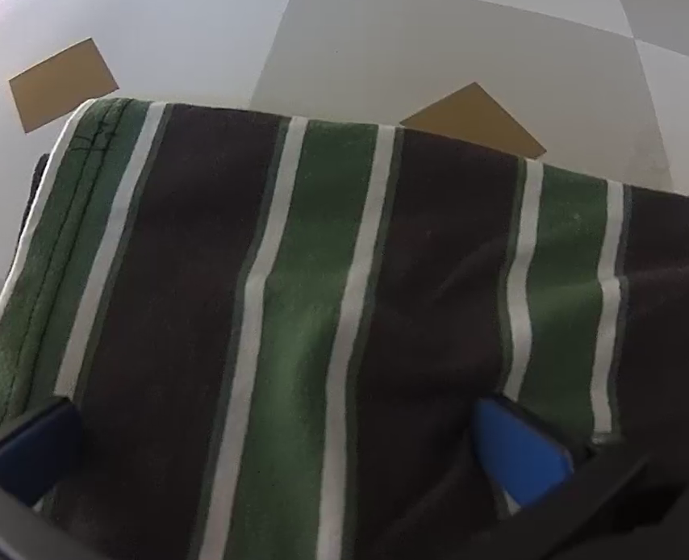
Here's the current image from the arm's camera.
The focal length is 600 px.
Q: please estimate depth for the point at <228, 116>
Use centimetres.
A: Depth: 19.1 cm.
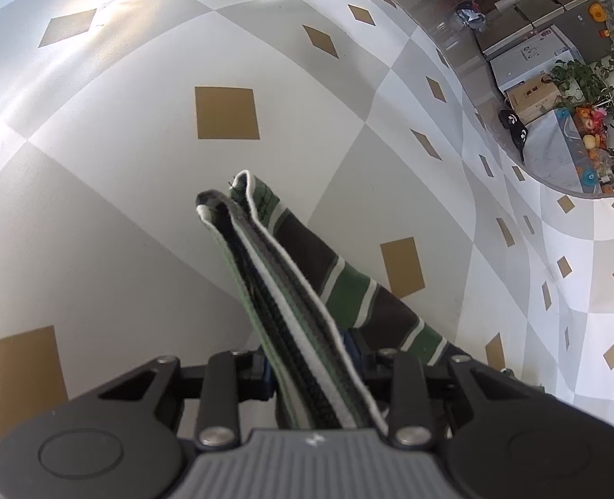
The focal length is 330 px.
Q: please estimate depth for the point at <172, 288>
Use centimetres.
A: Depth: 14.9 cm.
